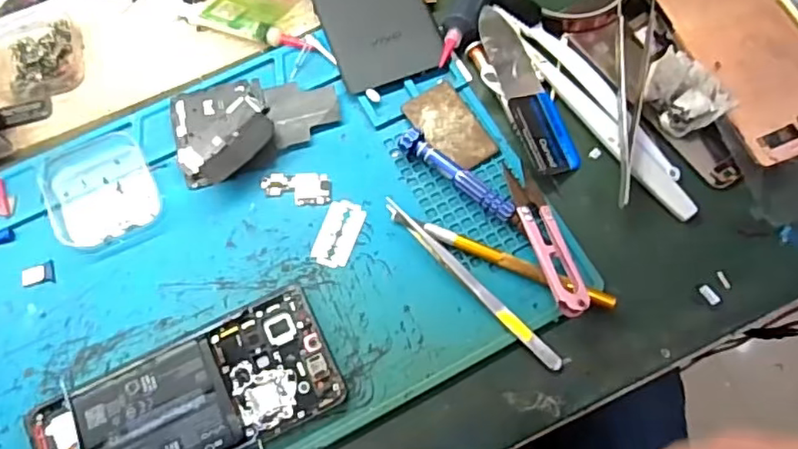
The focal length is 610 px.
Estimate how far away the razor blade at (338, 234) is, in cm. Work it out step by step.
Edge pixels: (352, 202), (324, 266)
Real size across the view ≈ 4.3 cm
Size in pixels = sqrt((352 - 324)^2 + (266 - 202)^2) = 70 px
Distance = focal length * real size / size in pixels = 610 * 4.3 / 70 = 37.5 cm
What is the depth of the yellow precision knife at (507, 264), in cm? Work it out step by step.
Edge pixels: (424, 227), (615, 305)
Real size across the view ≈ 12.0 cm
Size in pixels = sqrt((615 - 424)^2 + (305 - 227)^2) = 206 px
Distance = focal length * real size / size in pixels = 610 * 12.0 / 206 = 35.5 cm
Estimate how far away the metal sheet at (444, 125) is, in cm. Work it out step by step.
Edge pixels: (423, 92), (478, 165)
Real size across the view ≈ 5.9 cm
Size in pixels = sqrt((478 - 423)^2 + (165 - 92)^2) = 91 px
Distance = focal length * real size / size in pixels = 610 * 5.9 / 91 = 39.5 cm
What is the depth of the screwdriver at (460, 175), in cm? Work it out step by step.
Edge pixels: (401, 134), (513, 221)
Real size across the view ≈ 8.7 cm
Size in pixels = sqrt((513 - 401)^2 + (221 - 134)^2) = 142 px
Distance = focal length * real size / size in pixels = 610 * 8.7 / 142 = 37.4 cm
